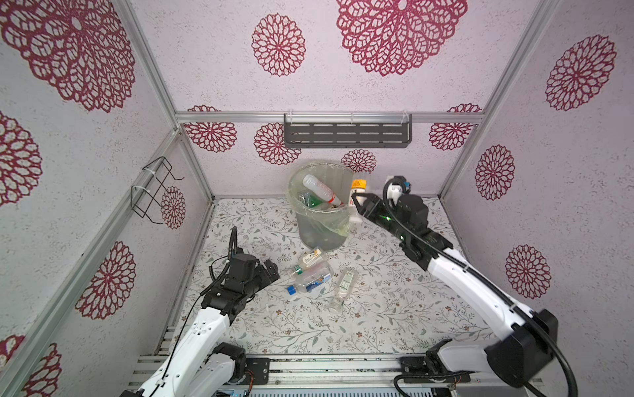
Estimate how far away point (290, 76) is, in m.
0.848
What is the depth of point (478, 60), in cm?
82.1
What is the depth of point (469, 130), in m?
1.014
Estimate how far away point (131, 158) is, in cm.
74.7
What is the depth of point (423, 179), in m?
1.222
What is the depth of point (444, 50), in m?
0.797
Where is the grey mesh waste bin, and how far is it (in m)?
(317, 236), 1.033 m
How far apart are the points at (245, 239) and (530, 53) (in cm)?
119.0
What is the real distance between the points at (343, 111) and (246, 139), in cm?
41.8
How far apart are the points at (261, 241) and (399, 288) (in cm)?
59.1
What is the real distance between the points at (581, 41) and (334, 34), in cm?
64.5
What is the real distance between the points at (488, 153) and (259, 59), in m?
0.918
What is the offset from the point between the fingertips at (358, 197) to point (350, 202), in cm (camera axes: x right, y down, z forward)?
-2.8, 1.5, -2.0
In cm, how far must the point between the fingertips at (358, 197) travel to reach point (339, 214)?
9.4
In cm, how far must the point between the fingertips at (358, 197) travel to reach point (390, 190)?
10.8
